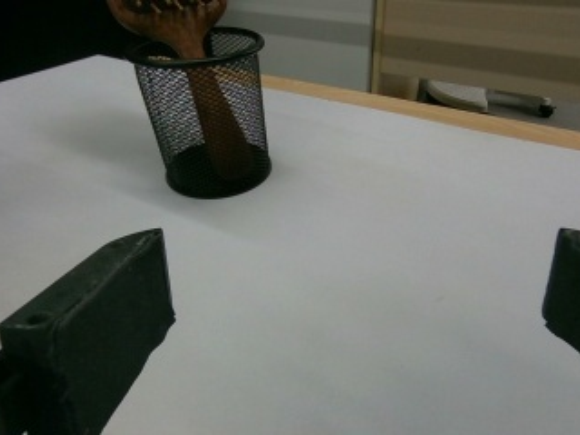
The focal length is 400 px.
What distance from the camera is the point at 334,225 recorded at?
258 mm

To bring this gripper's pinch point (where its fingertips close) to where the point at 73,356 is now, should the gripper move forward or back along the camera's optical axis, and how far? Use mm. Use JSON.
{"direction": "back", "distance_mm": 52}

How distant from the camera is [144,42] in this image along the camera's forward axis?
280mm

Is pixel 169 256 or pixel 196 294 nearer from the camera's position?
pixel 196 294

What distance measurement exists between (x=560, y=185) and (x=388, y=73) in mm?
1302

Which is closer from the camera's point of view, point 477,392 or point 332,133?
point 477,392

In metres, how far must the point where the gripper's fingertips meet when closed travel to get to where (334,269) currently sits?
0.118

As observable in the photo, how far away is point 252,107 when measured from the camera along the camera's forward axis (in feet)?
0.894

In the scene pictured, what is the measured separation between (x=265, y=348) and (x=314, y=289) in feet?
0.144

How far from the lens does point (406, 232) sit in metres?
0.248

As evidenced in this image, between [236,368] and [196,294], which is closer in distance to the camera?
[236,368]

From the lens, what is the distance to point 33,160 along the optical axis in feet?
1.163

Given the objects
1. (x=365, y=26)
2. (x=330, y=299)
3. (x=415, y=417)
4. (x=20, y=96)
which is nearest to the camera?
(x=415, y=417)

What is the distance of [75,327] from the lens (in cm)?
6.0

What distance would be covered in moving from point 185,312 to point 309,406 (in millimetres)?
82

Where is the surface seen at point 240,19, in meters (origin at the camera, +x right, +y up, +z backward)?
(-0.201, 0.813, -1.625)

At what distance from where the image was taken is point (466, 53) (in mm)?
1265

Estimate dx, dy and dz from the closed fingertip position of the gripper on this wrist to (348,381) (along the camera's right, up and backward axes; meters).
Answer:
(0.008, -0.065, -0.059)

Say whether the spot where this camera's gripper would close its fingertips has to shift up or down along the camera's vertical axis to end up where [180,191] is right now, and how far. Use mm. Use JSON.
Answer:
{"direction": "up", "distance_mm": 26}

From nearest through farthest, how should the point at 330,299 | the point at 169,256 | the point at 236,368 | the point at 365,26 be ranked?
the point at 236,368 → the point at 330,299 → the point at 169,256 → the point at 365,26

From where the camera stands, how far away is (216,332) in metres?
0.196

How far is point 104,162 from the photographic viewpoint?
34.5 centimetres

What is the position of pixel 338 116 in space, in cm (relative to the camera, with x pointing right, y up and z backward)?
(5.0, 10.3, -40.2)

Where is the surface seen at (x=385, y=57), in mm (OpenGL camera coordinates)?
(353, 594, -1431)

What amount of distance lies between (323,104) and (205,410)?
1.125ft

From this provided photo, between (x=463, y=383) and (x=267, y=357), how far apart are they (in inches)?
3.44

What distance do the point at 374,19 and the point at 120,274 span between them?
4.938ft
